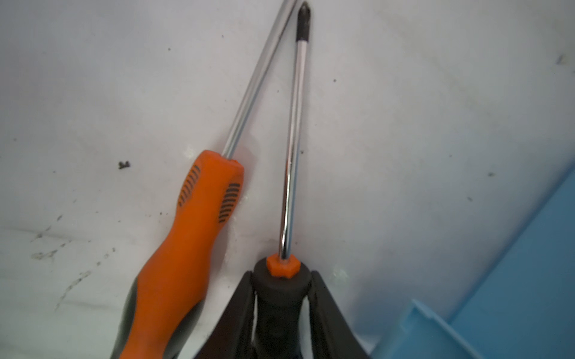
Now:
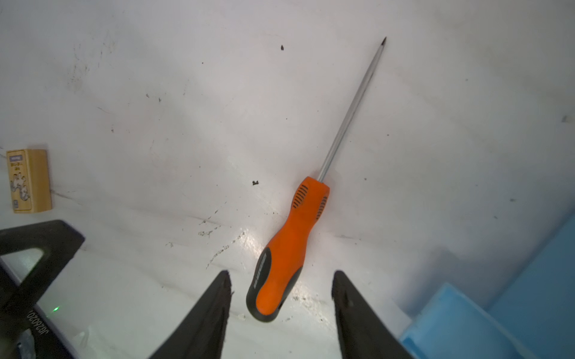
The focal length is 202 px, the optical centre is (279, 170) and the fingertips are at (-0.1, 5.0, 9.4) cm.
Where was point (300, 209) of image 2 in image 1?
[189, 208]
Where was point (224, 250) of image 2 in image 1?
[83, 278]
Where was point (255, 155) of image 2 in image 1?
[117, 115]
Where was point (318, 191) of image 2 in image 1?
[220, 174]
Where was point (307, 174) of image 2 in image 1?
[206, 146]
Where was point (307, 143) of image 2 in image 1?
[207, 92]
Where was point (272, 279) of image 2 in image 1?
[136, 341]
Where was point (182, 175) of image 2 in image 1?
out of view
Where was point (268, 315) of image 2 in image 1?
out of view
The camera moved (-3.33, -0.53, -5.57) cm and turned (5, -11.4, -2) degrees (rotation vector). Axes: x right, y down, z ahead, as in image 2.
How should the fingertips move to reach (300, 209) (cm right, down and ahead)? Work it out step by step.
Same point in image 1: (189, 208)
Lens distortion: small
Without the rotation = (189, 208) rotated by (-5, 11.4, 2) degrees = (231, 221)
Disparity in x = 231 − 300 = -69 px
Pixels from centre = 231 − 279 = -48 px
Depth = (focal length × move right − pixels from centre × move ahead) ÷ disparity = (202 × (-3.33) − (-48) × (-5.57)) ÷ (-69) = (-672.66 − 267.36) ÷ (-69) = -940.02 ÷ (-69) = 13.6 cm
Right of the camera = (x − centre x) × depth ÷ focal length = (300 − 279) × 13.6 ÷ 202 = 1.4 cm
Down from the camera = (y − centre y) × depth ÷ focal length = (209 − 170) × 13.6 ÷ 202 = 2.6 cm
Offset = (right, down, depth) − fingertips = (1.4, 2.6, 13.6) − (-0.1, 5.0, 9.4) = (1.5, -2.4, 4.2) cm
Is that point where the fingertips would close? no
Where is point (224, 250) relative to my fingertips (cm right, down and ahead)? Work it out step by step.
Same point in image 1: (83, 278)
Lens distortion: small
Without the rotation = (83, 278) rotated by (-5, 11.4, 2) degrees = (139, 277)
Disparity in x = 139 − 224 = -85 px
Pixels from centre = 139 − 279 = -140 px
Depth = (focal length × move right − pixels from centre × move ahead) ÷ disparity = (202 × (-3.33) − (-140) × (-5.57)) ÷ (-85) = (-672.66 − 779.8) ÷ (-85) = -1452.46 ÷ (-85) = 17.1 cm
Right of the camera ≈ -4.7 cm
Down from the camera ≈ 6.4 cm
Offset = (right, down, depth) − fingertips = (-4.7, 6.4, 17.1) − (-0.1, 5.0, 9.4) = (-4.6, 1.4, 7.7) cm
Is that point where the fingertips would close? no
